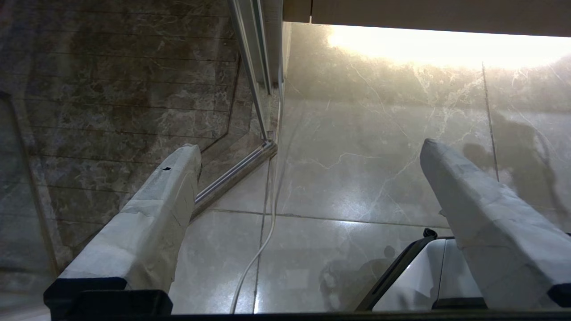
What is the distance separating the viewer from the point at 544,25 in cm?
57.0

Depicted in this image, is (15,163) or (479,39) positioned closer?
(15,163)

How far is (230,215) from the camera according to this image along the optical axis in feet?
2.27

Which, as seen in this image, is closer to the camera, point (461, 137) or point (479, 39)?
point (461, 137)

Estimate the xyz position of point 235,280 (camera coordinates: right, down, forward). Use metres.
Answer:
(-0.105, 0.255, 0.650)

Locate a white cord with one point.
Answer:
(273,222)

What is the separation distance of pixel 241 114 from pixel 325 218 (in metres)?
0.34

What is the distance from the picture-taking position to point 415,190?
2.306 feet

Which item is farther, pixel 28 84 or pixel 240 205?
pixel 28 84

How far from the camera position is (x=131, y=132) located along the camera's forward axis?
0.74 m

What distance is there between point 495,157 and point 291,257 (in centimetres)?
57.3

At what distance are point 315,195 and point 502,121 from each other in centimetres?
53.8

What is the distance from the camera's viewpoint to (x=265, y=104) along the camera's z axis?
2.345 ft

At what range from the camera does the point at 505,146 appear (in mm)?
733

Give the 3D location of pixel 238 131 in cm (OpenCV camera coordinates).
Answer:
(-11.2, -8.9, 73.9)

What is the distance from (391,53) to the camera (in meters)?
0.82

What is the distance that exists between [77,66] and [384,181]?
34.68 inches

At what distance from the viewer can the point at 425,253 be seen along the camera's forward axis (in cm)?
44.4
